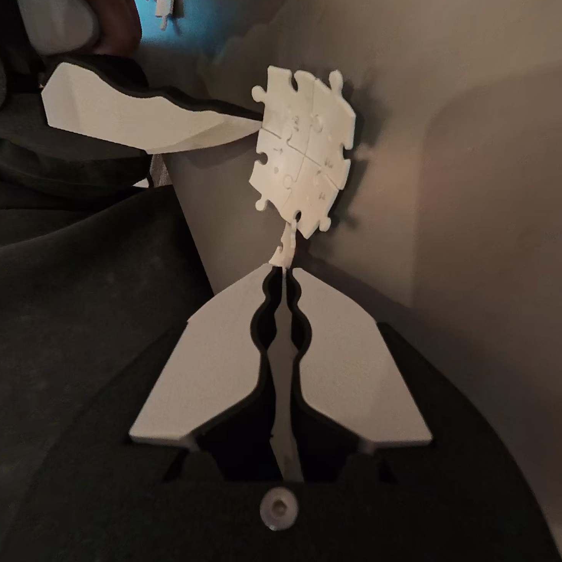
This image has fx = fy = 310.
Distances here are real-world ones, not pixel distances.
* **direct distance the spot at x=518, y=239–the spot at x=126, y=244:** 284 mm
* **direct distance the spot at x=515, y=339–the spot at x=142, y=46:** 324 mm
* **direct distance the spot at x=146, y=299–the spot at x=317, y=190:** 186 mm
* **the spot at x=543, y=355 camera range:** 79 mm
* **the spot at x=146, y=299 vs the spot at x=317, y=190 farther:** the spot at x=146, y=299
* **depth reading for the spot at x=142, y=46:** 261 mm
